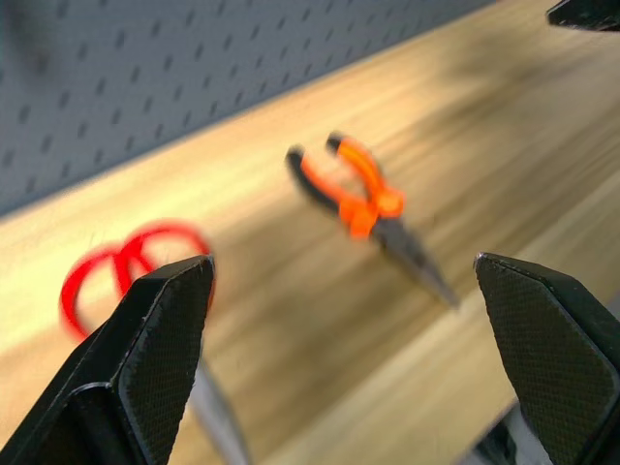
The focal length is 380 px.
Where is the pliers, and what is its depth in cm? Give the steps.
Pixel: (373, 217)
Edges: (362, 238), (403, 196)
Size in pixels = sqrt((403 - 362)^2 + (238 - 196)^2) = 59 px
True size: about 4.0 cm
Depth = focal length * true size / size in pixels = 380 * 4.0 / 59 = 25.8 cm
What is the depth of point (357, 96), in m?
0.36
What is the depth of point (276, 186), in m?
0.30
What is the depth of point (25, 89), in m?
0.26
